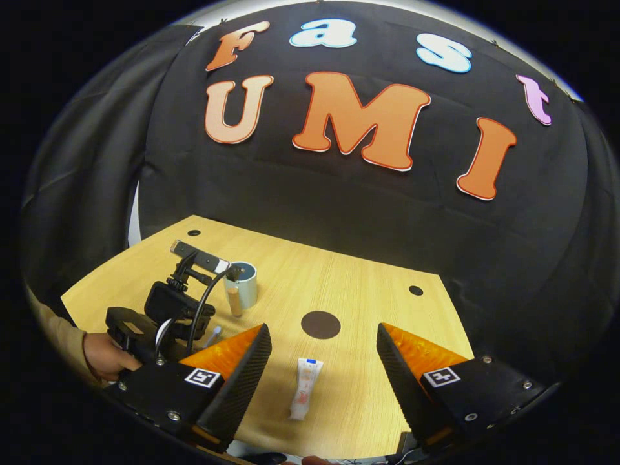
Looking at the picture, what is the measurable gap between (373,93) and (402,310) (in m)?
0.706

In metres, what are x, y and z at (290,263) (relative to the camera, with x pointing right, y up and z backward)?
(-0.061, -0.107, -0.629)

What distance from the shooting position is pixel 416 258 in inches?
27.47

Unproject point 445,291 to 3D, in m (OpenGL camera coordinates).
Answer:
(0.462, -0.229, -0.576)

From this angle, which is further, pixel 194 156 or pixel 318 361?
pixel 194 156

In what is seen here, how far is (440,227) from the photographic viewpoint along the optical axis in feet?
2.020

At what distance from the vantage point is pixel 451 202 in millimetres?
560

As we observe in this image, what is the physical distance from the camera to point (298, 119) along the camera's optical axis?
568mm

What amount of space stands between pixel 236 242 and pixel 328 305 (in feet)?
1.327

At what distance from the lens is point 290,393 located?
240mm

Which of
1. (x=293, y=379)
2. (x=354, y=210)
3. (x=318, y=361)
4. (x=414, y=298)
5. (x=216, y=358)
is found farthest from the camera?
(x=354, y=210)

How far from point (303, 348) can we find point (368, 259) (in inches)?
19.69

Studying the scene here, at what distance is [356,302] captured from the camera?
1.635 feet

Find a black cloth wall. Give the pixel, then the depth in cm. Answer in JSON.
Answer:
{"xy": [359, 200], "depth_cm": 65.5}

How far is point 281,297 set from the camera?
0.477 metres

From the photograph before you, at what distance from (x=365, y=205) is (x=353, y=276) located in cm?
26.3

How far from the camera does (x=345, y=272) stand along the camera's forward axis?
24.82 inches

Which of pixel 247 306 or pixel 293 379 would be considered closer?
pixel 293 379
